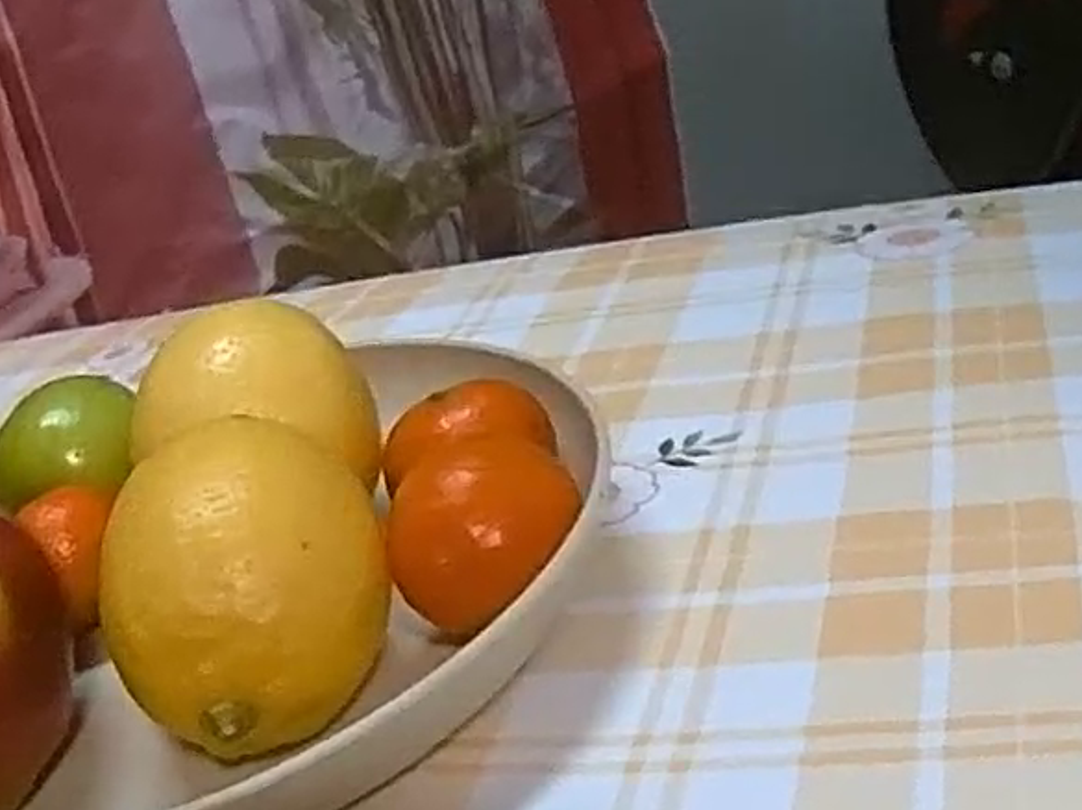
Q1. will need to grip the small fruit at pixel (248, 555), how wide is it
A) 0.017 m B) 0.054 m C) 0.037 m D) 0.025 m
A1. B)

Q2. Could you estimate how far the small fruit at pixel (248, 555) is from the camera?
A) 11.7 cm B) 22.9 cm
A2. B)

